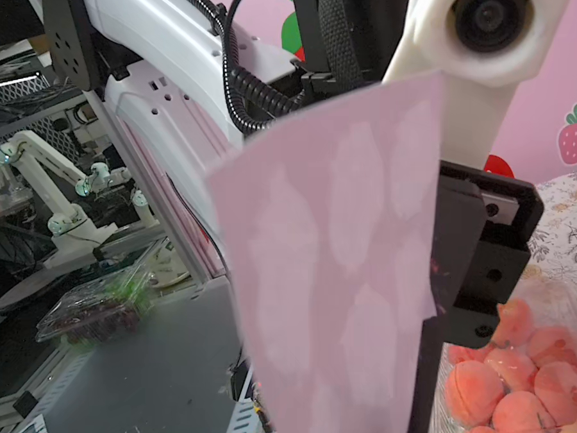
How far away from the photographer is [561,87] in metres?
0.633

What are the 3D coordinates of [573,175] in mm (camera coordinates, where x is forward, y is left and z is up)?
(603, -438, 60)

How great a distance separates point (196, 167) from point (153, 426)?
1.006 feet

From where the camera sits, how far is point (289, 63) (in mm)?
328

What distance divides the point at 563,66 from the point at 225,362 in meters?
0.647

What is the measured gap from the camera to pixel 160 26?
13.84 inches

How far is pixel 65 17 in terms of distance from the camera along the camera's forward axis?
1.347ft

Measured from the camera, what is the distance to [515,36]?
0.126m

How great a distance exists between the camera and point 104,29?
15.80 inches

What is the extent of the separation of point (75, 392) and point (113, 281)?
195 millimetres

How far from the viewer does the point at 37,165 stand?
4.338 ft

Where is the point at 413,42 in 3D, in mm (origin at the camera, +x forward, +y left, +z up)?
(138, -41, 52)

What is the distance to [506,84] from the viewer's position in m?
0.132

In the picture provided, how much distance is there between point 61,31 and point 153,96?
0.308 feet

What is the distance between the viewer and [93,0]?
391 mm

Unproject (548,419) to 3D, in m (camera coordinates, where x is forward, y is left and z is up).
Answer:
(0.269, -0.184, -0.134)

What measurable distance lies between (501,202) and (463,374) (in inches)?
8.66
